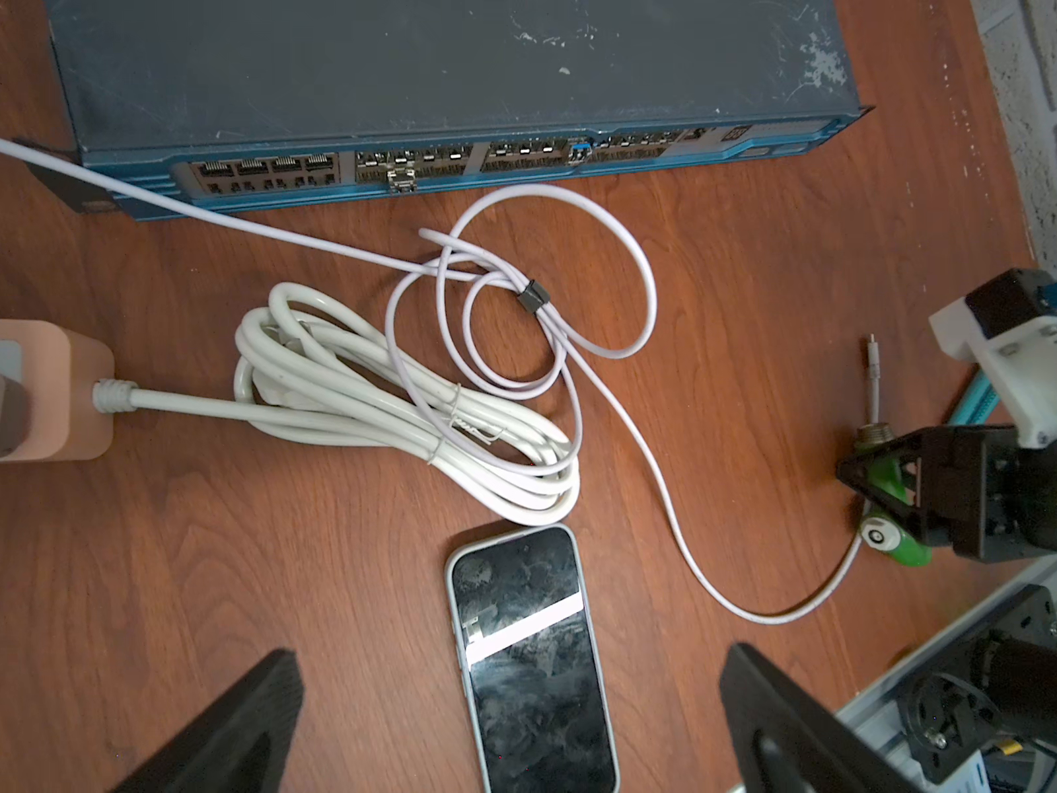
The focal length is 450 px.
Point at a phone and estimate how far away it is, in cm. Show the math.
Position in the image: (514, 576)
Opposite edges: (463, 680), (597, 656)
Span in pixels = √((597 - 463)² + (680 - 656)²) = 136 px
Actual span ≈ 7.6 cm
Depth = focal length · actual span / span in pixels = 450 · 7.6 / 136 = 25.1 cm
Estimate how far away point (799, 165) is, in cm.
34.3
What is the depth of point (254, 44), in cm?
18.8
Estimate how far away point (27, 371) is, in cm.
16.4
